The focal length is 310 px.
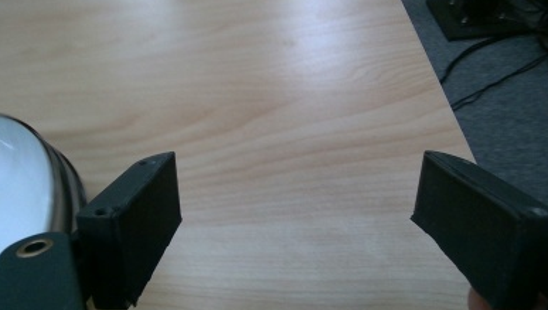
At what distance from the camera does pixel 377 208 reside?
154mm

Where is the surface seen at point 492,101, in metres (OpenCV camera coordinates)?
(0.782, -0.193, 1.096)

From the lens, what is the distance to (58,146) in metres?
0.206

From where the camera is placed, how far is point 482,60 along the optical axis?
3.973ft

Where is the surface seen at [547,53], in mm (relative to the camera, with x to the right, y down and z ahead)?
(1066, -398, 1191)

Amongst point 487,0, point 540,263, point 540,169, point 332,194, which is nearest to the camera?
point 540,263

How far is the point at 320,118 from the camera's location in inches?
7.56

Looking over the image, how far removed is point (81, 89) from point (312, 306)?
0.230 meters

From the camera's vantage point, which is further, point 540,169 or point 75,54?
point 540,169

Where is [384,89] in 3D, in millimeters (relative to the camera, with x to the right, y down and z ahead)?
(71, -42, 198)

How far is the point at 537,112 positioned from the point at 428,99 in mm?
1177

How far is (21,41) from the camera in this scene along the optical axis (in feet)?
0.970

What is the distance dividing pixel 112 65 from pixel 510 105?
1.273 m

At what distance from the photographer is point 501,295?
6.8 centimetres

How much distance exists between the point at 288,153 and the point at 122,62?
17.0 cm

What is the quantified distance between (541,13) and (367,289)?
5.448ft

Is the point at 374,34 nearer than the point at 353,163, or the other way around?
the point at 353,163

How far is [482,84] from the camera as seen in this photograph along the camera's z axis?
114.6 cm

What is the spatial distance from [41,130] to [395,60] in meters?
0.255

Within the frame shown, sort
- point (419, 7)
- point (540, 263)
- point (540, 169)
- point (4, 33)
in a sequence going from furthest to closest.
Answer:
1. point (419, 7)
2. point (540, 169)
3. point (4, 33)
4. point (540, 263)

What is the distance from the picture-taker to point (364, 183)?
0.534 ft

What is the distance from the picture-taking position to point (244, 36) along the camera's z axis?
253 mm

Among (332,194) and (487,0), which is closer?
(332,194)
